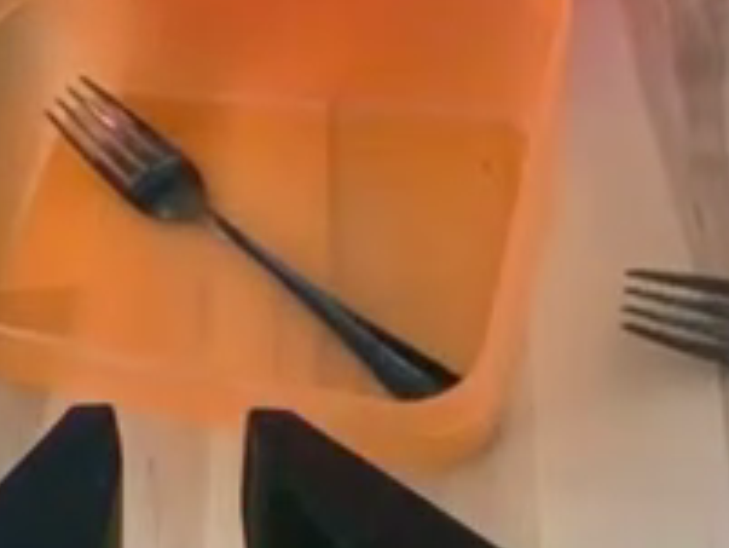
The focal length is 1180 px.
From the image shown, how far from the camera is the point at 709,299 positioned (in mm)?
326

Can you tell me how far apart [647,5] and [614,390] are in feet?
0.400

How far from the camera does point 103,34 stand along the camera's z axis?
37.7 centimetres

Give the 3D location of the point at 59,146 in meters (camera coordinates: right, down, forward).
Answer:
(-0.103, -0.043, 0.389)

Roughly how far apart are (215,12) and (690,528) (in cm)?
19.4

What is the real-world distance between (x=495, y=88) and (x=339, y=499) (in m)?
0.286

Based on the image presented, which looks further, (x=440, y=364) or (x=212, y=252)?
(x=212, y=252)

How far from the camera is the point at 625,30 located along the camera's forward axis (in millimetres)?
372

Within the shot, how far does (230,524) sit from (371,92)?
14.0 centimetres

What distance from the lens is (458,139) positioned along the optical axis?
0.366 metres

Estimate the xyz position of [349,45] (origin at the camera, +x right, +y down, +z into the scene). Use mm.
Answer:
(-6, -69, 363)

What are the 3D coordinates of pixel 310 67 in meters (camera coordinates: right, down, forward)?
(-0.018, -0.065, 0.375)

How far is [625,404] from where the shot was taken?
1.053ft

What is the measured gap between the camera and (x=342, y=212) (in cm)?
36.3

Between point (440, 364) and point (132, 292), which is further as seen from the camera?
point (132, 292)

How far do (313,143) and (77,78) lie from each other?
83 mm

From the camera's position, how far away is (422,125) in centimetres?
37.0

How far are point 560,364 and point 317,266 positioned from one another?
7.4 cm

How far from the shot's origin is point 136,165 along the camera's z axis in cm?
37.5

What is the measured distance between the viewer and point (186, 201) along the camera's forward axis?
37.1cm
